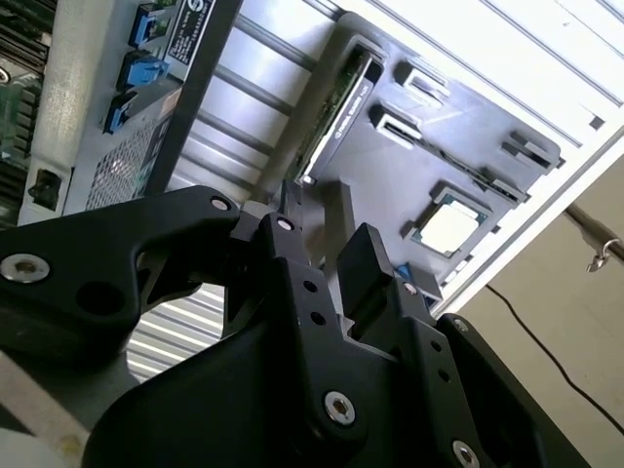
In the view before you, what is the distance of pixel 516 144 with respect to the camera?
1.010 feet

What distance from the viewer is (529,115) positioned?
313 mm

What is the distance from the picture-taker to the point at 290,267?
0.089m

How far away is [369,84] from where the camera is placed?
23.1 centimetres

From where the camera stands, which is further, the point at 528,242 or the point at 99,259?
the point at 528,242

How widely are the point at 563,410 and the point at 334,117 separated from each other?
2.295 metres

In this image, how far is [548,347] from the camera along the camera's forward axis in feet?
5.429

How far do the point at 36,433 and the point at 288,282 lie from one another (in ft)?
0.159

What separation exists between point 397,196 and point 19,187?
1.078 ft

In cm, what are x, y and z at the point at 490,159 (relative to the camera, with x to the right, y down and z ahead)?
(15.4, -6.3, 32.8)

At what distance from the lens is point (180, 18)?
26.2 cm

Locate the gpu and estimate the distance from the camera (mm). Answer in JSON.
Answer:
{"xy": [335, 118], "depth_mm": 240}

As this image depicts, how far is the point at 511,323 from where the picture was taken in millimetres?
1584

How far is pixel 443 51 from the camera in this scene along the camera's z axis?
288 millimetres

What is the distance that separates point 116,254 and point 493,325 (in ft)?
5.746

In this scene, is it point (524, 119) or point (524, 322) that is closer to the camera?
point (524, 119)

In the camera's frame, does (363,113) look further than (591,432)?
No

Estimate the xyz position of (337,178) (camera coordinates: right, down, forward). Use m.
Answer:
(0.024, -0.048, 0.340)
